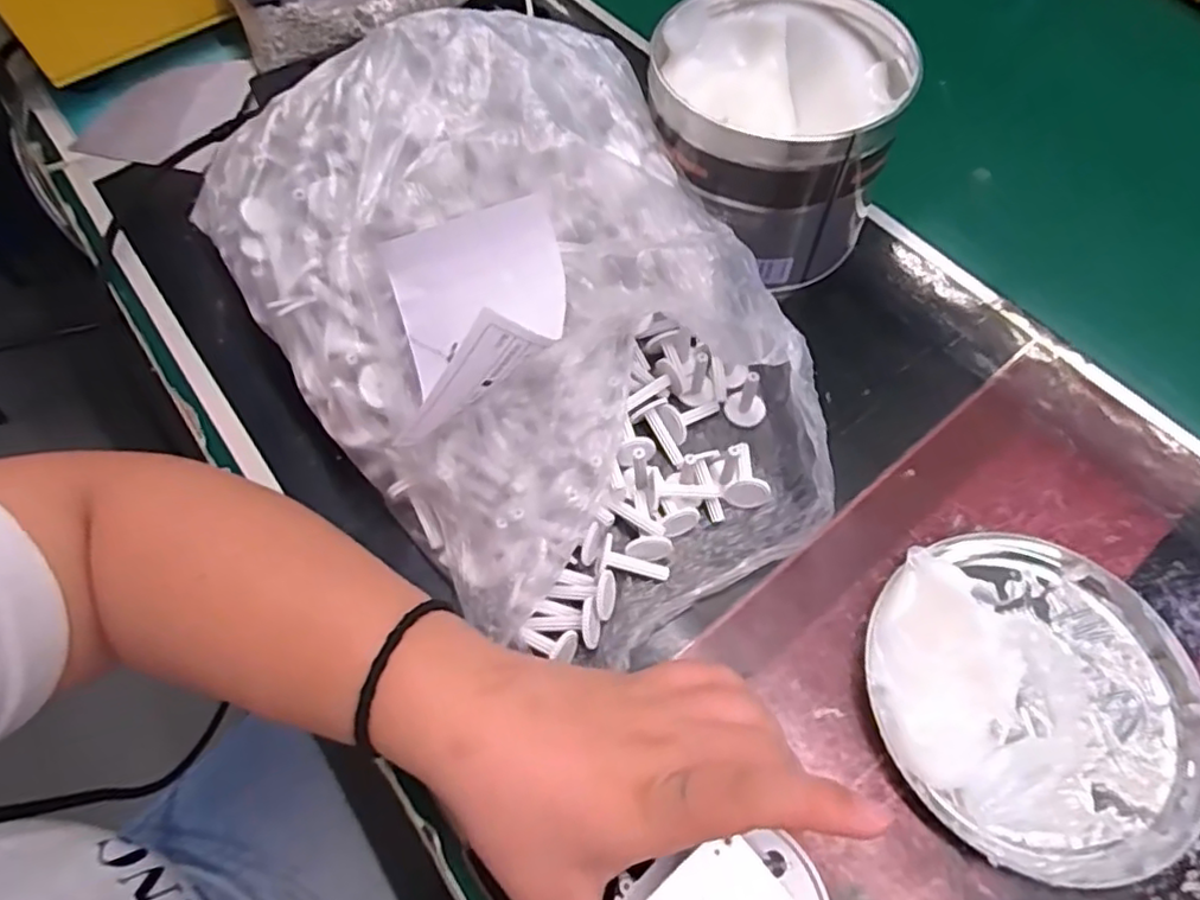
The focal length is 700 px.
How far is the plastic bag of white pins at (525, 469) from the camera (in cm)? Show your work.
Edge pixels: (350, 48), (701, 599)
Physical span ≈ 29.1 cm
Span in the image = √((701 − 350)² + (599 − 48)²) = 653 px
Distance from the camera = focal length × physical span / span in the image = 700 × 29.1 / 653 = 31.2 cm
